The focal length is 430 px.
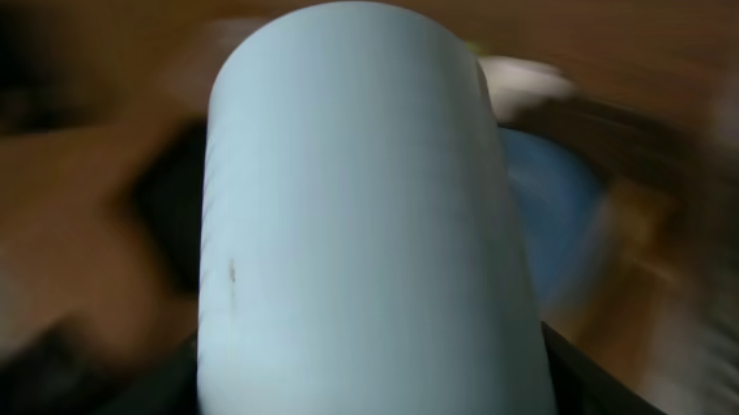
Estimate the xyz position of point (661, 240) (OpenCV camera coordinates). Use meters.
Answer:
(0.246, 0.028, 0.350)

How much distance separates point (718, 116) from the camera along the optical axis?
0.382m

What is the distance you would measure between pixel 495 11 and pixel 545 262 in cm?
37.6

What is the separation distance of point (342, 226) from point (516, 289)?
0.112 feet

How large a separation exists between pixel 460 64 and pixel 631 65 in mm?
461

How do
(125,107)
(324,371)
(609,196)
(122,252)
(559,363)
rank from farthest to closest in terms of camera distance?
(125,107)
(122,252)
(609,196)
(559,363)
(324,371)

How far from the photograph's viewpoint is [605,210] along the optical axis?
38.1 cm

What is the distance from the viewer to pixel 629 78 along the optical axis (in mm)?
439

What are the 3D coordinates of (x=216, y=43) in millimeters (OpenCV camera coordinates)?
(-313, -336, 863)

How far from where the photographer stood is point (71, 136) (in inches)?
34.13

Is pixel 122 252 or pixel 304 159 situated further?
pixel 122 252

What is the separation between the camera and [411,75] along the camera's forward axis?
3.13 inches

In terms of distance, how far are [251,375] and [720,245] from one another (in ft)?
1.318

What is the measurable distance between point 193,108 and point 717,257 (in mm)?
778

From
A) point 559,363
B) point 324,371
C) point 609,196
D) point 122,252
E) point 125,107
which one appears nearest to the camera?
point 324,371

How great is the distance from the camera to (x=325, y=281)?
65 millimetres

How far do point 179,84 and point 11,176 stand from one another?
0.354m

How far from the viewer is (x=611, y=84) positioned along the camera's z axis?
0.444 metres

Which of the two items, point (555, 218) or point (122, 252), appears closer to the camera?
point (555, 218)

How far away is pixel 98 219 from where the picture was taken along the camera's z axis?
71.8 cm

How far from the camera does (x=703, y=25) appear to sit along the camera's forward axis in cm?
43.3

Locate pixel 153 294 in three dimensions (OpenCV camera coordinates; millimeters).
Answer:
(-291, 117, 579)

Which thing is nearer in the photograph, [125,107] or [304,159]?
[304,159]
